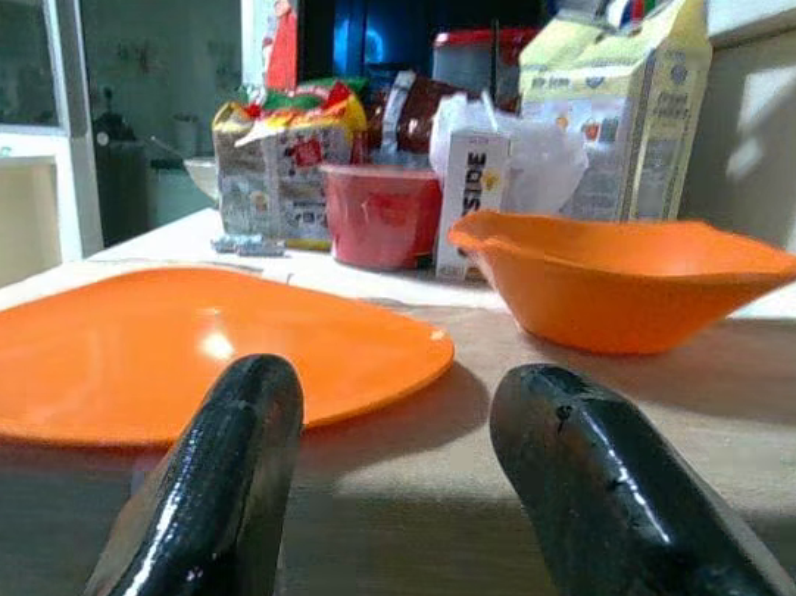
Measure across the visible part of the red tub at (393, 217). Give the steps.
Physical span ≈ 10.0 cm
Edge pixels: (327, 217), (439, 217)
Apparent span = 439 - 327 = 112 px
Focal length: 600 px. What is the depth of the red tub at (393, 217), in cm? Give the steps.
Distance = focal length × physical span / apparent span = 600 × 10.0 / 112 = 53.6 cm
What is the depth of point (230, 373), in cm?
9.0
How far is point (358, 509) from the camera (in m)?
0.195
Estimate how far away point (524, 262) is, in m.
0.289
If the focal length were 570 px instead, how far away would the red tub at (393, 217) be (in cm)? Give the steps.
Distance = focal length × physical span / apparent span = 570 × 10.0 / 112 = 50.9 cm
